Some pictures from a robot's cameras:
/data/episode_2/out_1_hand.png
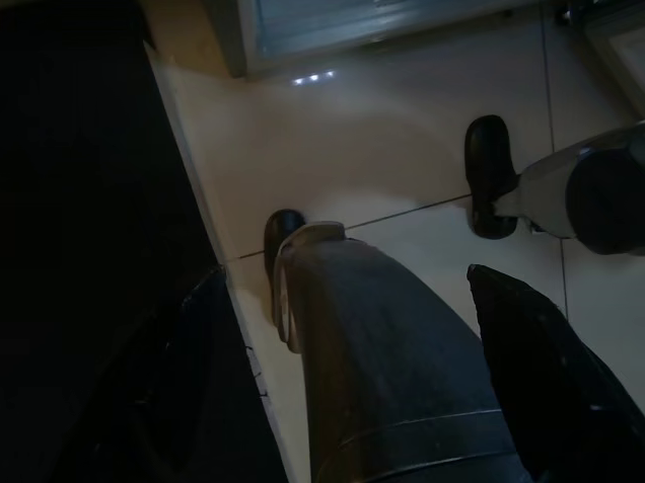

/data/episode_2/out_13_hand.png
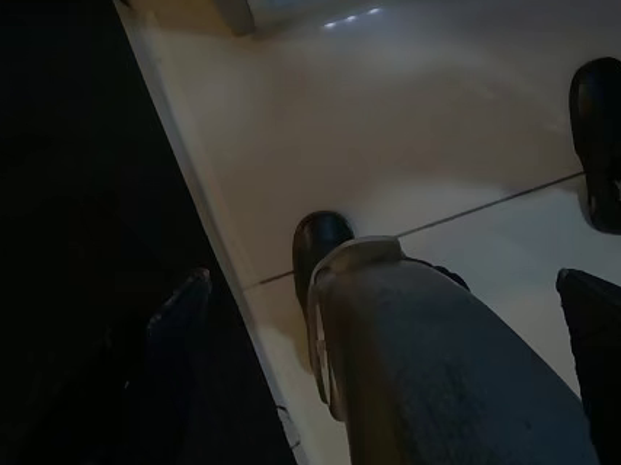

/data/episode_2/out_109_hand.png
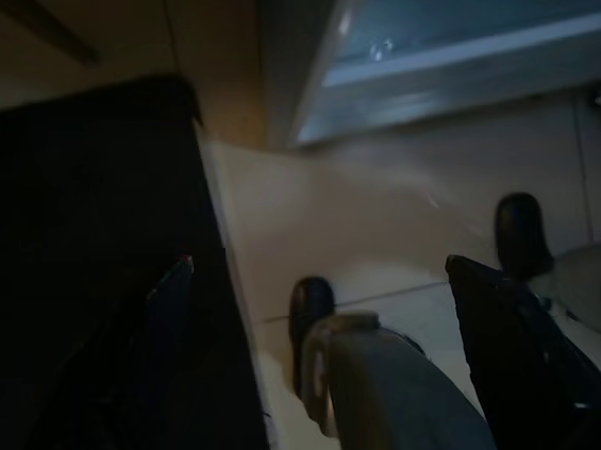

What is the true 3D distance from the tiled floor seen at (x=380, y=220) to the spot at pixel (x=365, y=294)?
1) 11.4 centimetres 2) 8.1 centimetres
1)
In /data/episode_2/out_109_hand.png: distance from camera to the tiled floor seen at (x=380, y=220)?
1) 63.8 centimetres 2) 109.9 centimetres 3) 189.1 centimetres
1)
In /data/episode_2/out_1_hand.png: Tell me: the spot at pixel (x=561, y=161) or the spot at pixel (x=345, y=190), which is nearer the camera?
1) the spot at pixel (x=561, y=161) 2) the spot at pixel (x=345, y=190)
1)
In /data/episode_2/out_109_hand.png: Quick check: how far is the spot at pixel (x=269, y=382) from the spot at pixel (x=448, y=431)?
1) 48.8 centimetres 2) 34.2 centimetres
1)
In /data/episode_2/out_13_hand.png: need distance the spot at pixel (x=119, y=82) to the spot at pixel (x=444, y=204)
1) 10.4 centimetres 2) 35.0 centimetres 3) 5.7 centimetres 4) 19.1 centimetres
2)
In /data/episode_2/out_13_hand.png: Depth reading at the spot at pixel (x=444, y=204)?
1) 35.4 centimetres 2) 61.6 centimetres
2)
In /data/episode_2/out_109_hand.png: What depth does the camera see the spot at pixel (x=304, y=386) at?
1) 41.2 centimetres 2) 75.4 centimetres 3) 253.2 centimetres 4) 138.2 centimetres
1)
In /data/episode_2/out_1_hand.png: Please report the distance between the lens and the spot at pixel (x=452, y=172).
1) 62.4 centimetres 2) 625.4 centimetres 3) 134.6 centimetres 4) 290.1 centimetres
1)
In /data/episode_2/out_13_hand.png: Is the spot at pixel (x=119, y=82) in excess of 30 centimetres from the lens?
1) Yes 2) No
1)
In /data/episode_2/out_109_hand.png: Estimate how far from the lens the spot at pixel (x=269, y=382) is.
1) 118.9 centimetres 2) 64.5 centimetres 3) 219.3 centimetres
2)
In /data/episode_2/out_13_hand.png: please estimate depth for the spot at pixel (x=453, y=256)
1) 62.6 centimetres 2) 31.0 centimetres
1)
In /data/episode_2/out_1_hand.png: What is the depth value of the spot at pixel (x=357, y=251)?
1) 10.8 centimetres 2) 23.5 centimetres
2)
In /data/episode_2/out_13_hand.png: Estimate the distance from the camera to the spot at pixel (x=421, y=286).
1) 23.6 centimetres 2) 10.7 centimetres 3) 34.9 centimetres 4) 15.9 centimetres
1)
